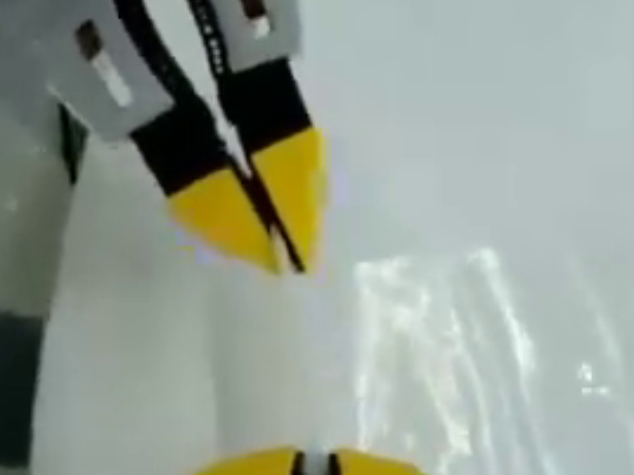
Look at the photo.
(1) Estimate depth: the surface at x=469, y=263. Answer in a sentence.
Solution: From the lens, the surface at x=469, y=263 is about 0.228 m away.
(2) In this picture, how far from the camera is the surface at x=611, y=12? Answer in a sentence.
Solution: In camera coordinates, the surface at x=611, y=12 has a depth of 0.441 m.
(3) Distance of the surface at x=471, y=43 from camera < 0.2 m? Reply YES or NO.
Solution: NO
(4) Is it the case that the surface at x=311, y=348 is closer to the camera than the surface at x=618, y=178? Reply YES or NO.
Solution: YES
(5) Is the surface at x=164, y=107 nearer to the camera than the surface at x=105, y=185, or the other way round? Answer in a sentence.
Solution: Of the two, the surface at x=105, y=185 and the surface at x=164, y=107, the one nearest the camera is the surface at x=164, y=107.
(6) Q: distance between the surface at x=471, y=43 and the surface at x=311, y=348? Answer in a sentence.
Solution: The Euclidean distance from the surface at x=471, y=43 to the surface at x=311, y=348 measures 0.282 m.
